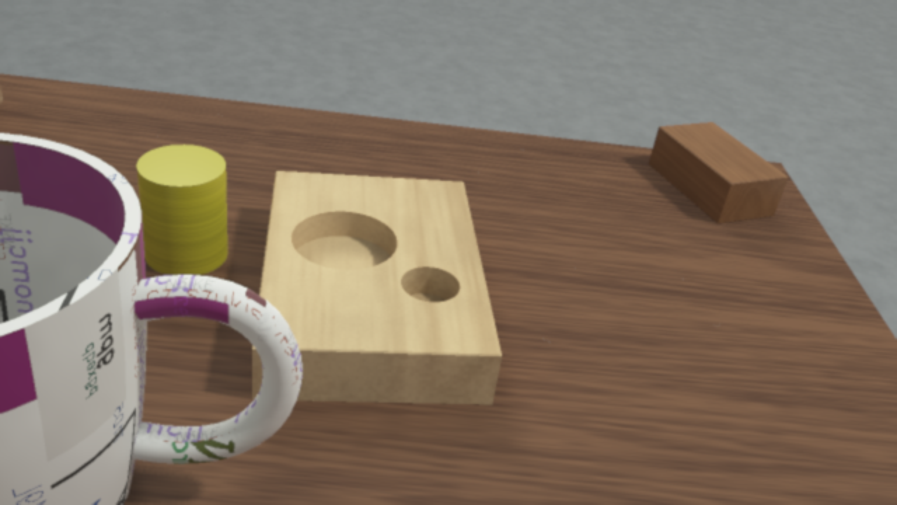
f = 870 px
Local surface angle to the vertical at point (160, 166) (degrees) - 90°
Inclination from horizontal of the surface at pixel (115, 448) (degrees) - 83°
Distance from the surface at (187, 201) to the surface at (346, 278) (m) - 0.06 m
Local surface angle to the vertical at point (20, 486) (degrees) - 5°
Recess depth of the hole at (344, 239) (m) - 0.01 m
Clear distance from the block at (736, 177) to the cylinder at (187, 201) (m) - 0.23 m
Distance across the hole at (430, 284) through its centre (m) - 0.02 m
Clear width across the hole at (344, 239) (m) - 0.04 m
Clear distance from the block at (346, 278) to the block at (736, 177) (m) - 0.12 m
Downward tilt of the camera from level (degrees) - 34°
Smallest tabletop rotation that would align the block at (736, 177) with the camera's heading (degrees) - 28°
